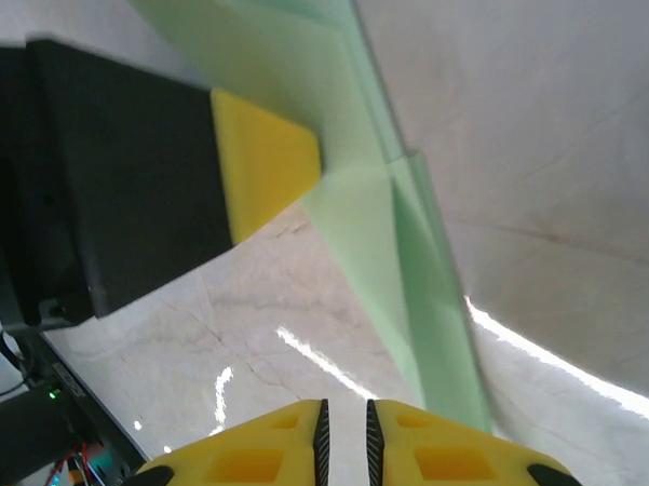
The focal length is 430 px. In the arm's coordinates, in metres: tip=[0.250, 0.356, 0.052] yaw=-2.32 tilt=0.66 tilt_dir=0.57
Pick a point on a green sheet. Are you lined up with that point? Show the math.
Green sheet: at (294, 56)
Where the gripper would land if it went straight down: (431, 345)
Gap right in the picture ~ -0.047 m
Gap up in the picture ~ 0.082 m
Picture right, in the arm's axes = (cos(yaw), sin(yaw)) = (cos(-2.32), sin(-2.32)) = (-0.681, -0.732)
Picture up, in the arm's axes = (-sin(yaw), cos(yaw)) = (0.732, -0.681)
Move = gap right * picture right + gap up * picture up = -0.047 * (-0.681, -0.732) + 0.082 * (0.732, -0.681) = (0.092, -0.021) m
New position = tip + move = (0.250, 0.356) + (0.092, -0.021) = (0.342, 0.335) m
Length of the move = sqrt(0.092**2 + (-0.021)**2) = 0.094 m
Lined up (within 0.02 m)? 0.094 >= 0.02, so no
